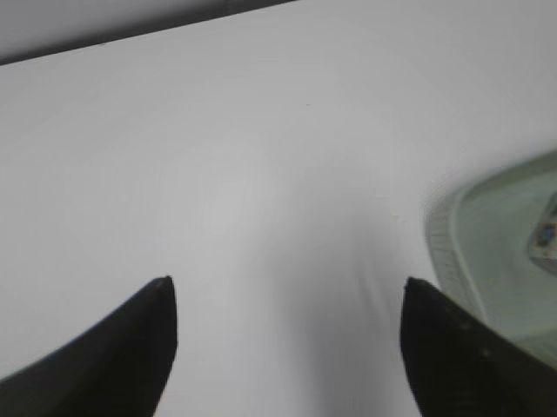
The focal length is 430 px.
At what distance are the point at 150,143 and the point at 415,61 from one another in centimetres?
24.6

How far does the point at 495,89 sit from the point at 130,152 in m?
0.327

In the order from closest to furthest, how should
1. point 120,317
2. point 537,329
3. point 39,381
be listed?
1. point 39,381
2. point 120,317
3. point 537,329

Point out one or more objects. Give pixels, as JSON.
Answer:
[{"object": "carton", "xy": [546, 240]}]

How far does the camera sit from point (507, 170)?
1.198 ft

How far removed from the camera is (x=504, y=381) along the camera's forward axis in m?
0.070

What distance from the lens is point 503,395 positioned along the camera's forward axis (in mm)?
67

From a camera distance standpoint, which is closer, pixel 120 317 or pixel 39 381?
pixel 39 381

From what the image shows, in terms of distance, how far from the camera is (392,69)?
382 millimetres

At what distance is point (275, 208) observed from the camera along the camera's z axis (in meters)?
0.371

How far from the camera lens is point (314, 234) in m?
0.368

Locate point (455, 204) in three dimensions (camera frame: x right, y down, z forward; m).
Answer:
(0.149, 0.007, 0.365)

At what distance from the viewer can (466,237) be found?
0.361 meters

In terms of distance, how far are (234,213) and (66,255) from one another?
0.485 ft

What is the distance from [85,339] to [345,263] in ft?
0.975

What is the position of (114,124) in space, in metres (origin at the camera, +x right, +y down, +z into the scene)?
(-0.147, -0.063, 0.380)

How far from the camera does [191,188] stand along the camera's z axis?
374mm

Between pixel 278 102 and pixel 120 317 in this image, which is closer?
pixel 120 317
